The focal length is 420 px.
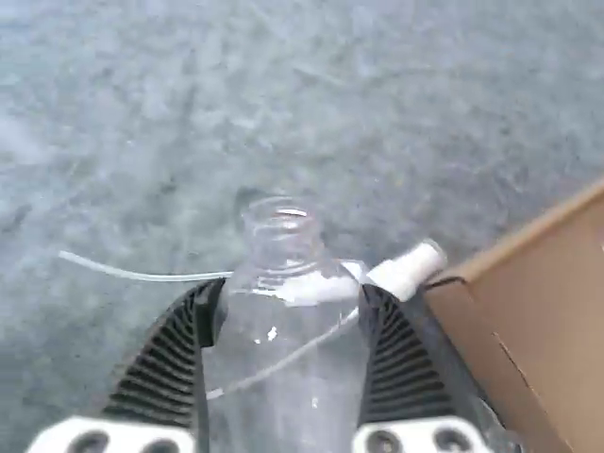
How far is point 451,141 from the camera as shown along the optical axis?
29.9cm

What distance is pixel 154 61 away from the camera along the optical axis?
298mm

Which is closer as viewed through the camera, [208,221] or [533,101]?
[208,221]

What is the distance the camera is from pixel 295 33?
12.46 inches

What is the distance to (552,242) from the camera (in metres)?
0.274

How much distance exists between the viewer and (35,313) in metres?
0.237

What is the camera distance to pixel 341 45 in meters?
0.317

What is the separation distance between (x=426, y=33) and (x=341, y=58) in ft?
0.235

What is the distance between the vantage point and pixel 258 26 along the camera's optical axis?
315mm

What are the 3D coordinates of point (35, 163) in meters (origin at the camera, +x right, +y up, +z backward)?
(-0.172, 0.040, -0.267)

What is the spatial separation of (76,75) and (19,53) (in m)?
0.046

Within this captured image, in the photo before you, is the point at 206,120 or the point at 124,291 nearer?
the point at 124,291

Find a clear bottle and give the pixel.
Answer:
(283,349)

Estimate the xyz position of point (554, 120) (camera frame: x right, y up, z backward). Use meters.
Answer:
(0.178, 0.078, -0.312)

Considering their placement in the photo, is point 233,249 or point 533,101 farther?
point 533,101

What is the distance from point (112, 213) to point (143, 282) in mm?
49

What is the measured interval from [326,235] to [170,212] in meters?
0.098

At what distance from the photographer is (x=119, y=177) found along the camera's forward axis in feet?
0.881
